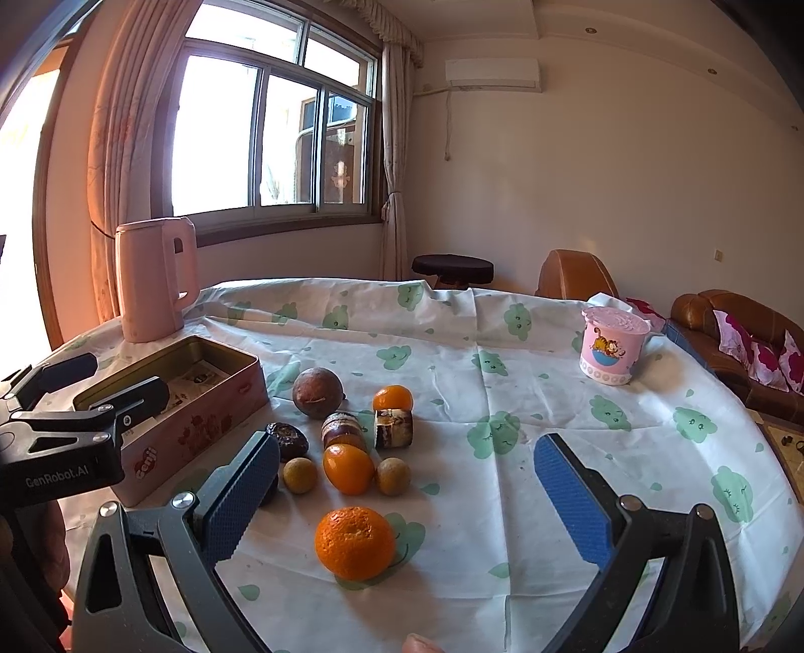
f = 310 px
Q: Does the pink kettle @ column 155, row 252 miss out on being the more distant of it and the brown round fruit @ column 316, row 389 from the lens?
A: no
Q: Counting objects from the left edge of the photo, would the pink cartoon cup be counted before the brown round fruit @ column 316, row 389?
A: no
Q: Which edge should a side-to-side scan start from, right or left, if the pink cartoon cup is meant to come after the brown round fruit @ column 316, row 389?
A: left
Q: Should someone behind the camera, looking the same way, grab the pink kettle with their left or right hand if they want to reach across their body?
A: right
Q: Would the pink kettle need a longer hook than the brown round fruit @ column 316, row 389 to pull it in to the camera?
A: yes
